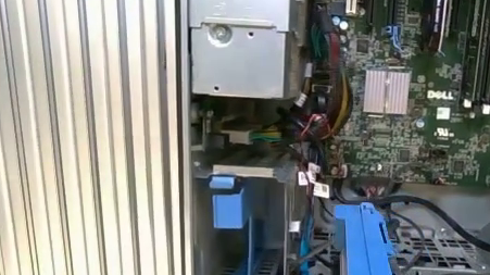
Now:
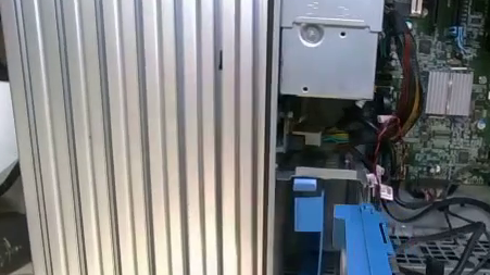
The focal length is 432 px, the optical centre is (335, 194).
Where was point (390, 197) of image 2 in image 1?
[326, 195]
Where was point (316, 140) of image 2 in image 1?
[243, 139]
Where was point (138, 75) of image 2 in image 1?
[84, 74]
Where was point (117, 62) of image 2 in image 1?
[64, 61]
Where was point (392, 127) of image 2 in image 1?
[322, 126]
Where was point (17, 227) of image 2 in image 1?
out of view
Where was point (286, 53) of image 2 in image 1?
[196, 53]
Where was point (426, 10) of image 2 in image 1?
[363, 9]
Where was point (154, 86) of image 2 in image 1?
[101, 85]
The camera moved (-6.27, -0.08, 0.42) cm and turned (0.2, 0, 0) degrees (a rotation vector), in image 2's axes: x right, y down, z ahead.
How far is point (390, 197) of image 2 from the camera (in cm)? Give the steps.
In image 1: (326, 195)
Lens distortion: small
With the camera's turn undone = (326, 195) rotated by (-0.2, 0, 0) degrees = (326, 197)
Shift in x = 326 − 390 = -64 px
Pixels from centre = 326 − 335 = -9 px
Depth = (focal length × move right − pixels from centre × move ahead) ÷ shift = (432 × (-6.27) − (-9) × 0.42) ÷ (-64) = (-2708.64 − (-3.78)) ÷ (-64) = -2704.86 ÷ (-64) = 42.3 cm
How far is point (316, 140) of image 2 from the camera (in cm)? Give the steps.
In image 1: (243, 139)
Lens distortion: small
With the camera's turn undone = (243, 139) rotated by (-0.2, 0, 0) degrees = (243, 141)
Shift in x = 243 − 316 = -73 px
Pixels from centre = 243 − 335 = -92 px
Depth = (focal length × move right − pixels from centre × move ahead) ÷ shift = (432 × (-6.27) − (-92) × 0.42) ÷ (-73) = (-2708.64 − (-38.64)) ÷ (-73) = -2670 ÷ (-73) = 36.6 cm
